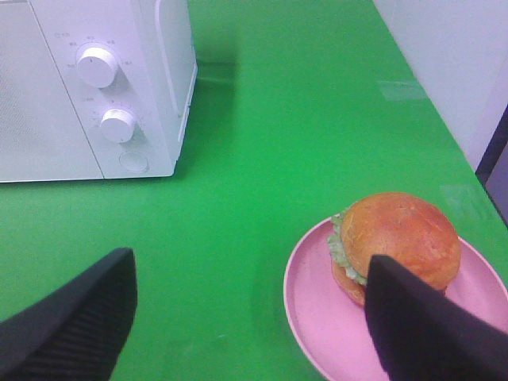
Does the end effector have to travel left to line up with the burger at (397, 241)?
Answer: No.
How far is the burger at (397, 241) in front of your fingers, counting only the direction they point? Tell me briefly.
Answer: The burger at (397, 241): 18 cm.
